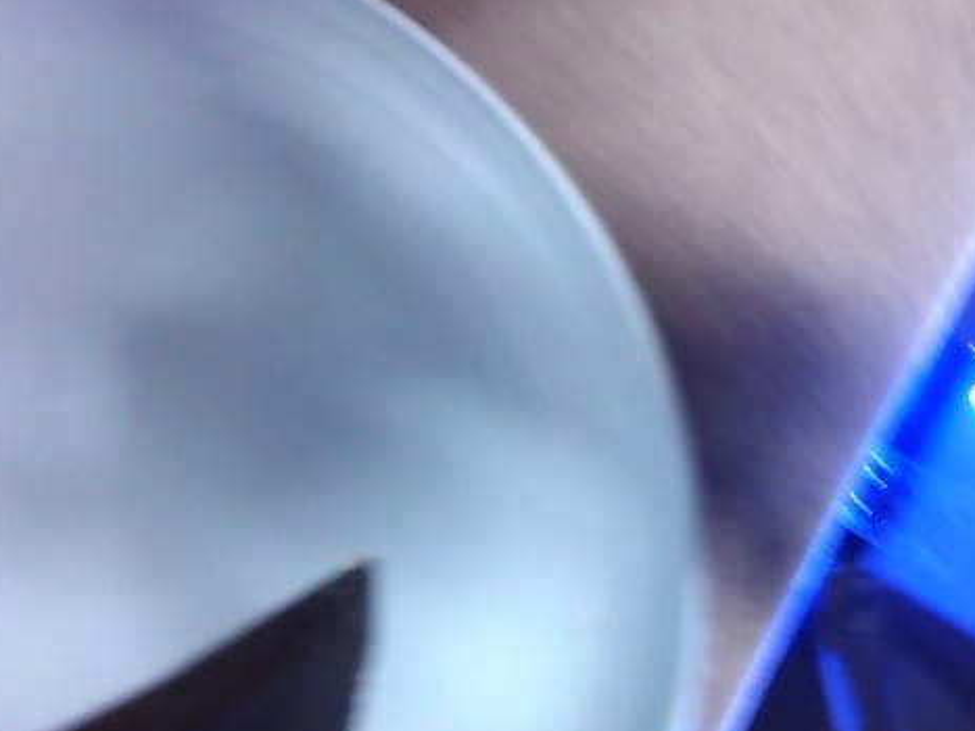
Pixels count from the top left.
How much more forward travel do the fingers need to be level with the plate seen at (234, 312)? About 2.1 inches
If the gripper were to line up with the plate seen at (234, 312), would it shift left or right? Left
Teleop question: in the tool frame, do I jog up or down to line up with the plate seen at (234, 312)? Up
